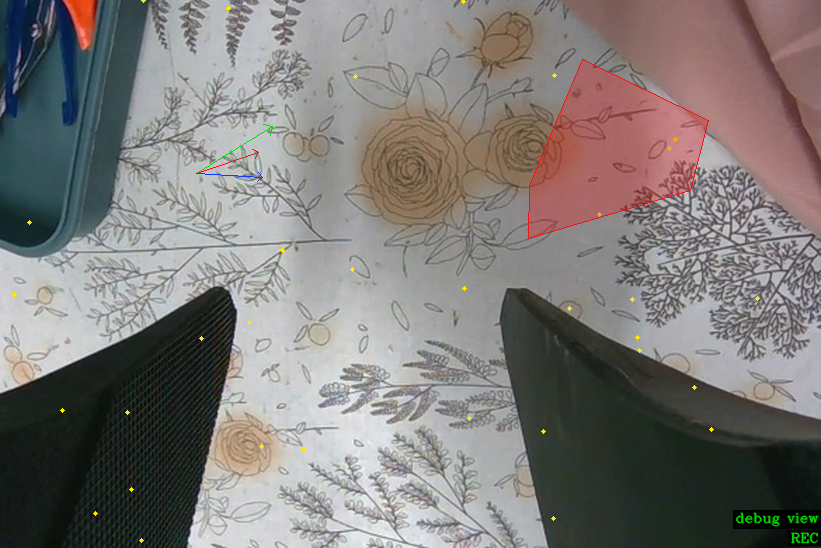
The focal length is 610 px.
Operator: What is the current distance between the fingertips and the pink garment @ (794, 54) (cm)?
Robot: about 13.8 cm
